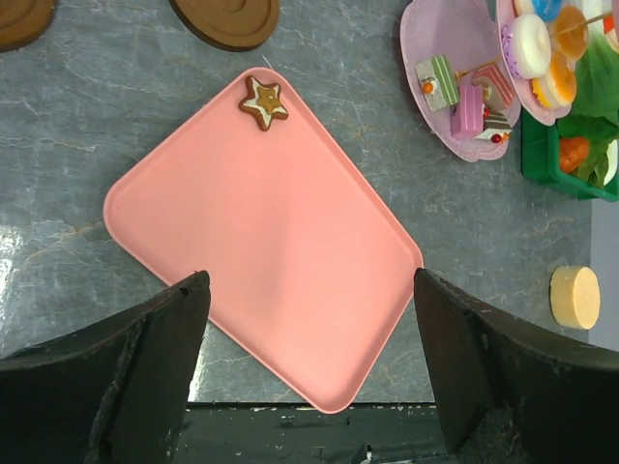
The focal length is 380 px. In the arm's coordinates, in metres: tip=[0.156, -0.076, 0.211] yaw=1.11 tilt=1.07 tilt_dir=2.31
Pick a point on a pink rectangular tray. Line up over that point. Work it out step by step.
Pink rectangular tray: at (310, 261)
Spot straight below the gripper: (179, 276)
Error right in the image ≈ 0.132 m
Error up in the image ≈ 0.014 m
Image right, in the arm's axes = (cos(yaw), sin(yaw)) = (cos(1.11), sin(1.11)) = (0.445, 0.896)
Image up, in the arm's axes = (-sin(yaw), cos(yaw)) = (-0.896, 0.445)
Move = error right × image right + error up × image up = 0.132 × (0.445, 0.896) + 0.014 × (-0.896, 0.445) = (0.046, 0.125) m
New position = tip + move = (0.156, -0.076) + (0.046, 0.125) = (0.202, 0.049) m
Length of the move = √(0.046² + 0.125²) = 0.133 m
Lined up before the move (within 0.02 m)? 0.133 ≥ 0.02, so no
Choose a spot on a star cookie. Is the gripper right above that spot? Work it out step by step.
Star cookie: at (261, 103)
Spot straight below the gripper: (179, 276)
Error right in the image ≈ 0.066 m
Error up in the image ≈ 0.161 m
Image right, in the arm's axes = (cos(yaw), sin(yaw)) = (cos(1.11), sin(1.11)) = (0.445, 0.896)
Image up, in the arm's axes = (-sin(yaw), cos(yaw)) = (-0.896, 0.445)
Move = error right × image right + error up × image up = 0.066 × (0.445, 0.896) + 0.161 × (-0.896, 0.445) = (-0.115, 0.131) m
New position = tip + move = (0.156, -0.076) + (-0.115, 0.131) = (0.041, 0.055) m
Length of the move = √((-0.115)² + 0.131²) = 0.174 m
Lined up (within 0.02 m)? 0.174 ≥ 0.02, so no
